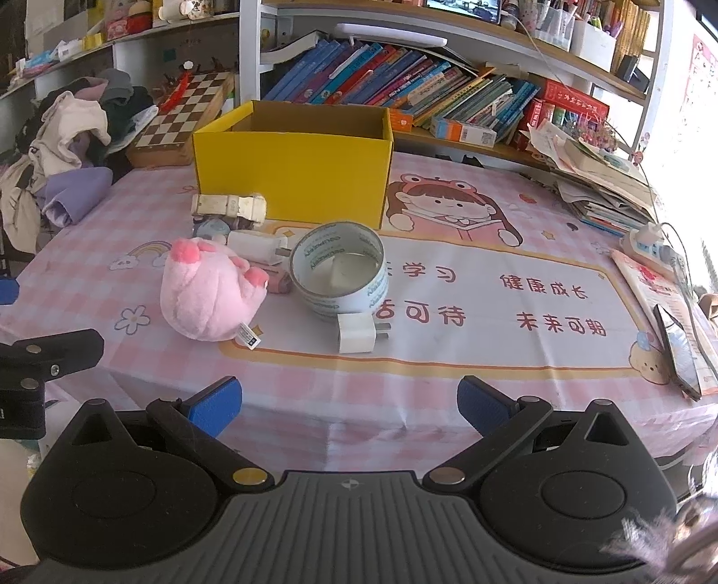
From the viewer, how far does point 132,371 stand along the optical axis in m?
0.24

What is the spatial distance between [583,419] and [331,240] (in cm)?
27.0

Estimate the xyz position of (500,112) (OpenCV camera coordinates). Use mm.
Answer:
(358, -436, 639)

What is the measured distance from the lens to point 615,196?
46.2 cm

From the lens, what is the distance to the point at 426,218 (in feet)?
1.47

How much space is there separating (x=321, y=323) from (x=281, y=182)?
0.606 ft

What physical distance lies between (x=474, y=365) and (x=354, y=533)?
256 millimetres

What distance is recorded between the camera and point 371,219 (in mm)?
402

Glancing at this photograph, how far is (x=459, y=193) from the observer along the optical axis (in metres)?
0.53

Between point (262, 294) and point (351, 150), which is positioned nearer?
point (262, 294)

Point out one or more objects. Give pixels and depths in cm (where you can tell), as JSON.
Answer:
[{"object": "white charger", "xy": [258, 245], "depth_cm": 31.9}, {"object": "pink plush pig", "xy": [208, 292], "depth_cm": 22.5}, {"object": "power strip", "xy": [648, 240]}, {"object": "open yellow box", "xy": [292, 179], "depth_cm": 37.0}, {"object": "white plug cube", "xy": [356, 334], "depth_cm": 25.8}, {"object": "cream watch", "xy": [229, 206], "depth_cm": 33.0}]

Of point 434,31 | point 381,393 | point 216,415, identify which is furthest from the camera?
point 434,31

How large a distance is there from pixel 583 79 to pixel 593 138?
30.2 centimetres

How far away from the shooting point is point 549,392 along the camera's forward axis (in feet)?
0.83

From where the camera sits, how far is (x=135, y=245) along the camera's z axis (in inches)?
14.17

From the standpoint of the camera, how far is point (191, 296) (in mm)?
220

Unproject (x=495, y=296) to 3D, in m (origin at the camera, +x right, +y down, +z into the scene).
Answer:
(0.162, -0.003, 0.342)

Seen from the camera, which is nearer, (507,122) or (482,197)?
(482,197)
